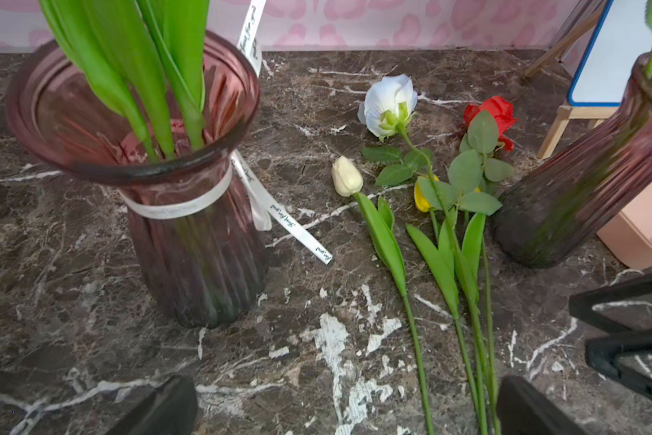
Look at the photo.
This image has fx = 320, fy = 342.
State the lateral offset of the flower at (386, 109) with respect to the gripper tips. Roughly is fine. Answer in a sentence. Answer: The sideways correction needed to align the end effector with the flower at (386, 109) is 0.05 m to the right.
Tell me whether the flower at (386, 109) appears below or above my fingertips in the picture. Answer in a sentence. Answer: The flower at (386, 109) appears above the fingertips in the picture.
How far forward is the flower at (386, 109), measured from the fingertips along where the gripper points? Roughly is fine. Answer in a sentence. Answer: The flower at (386, 109) lies ahead of the gripper tips, along the gripper axis, by 0.36 m.
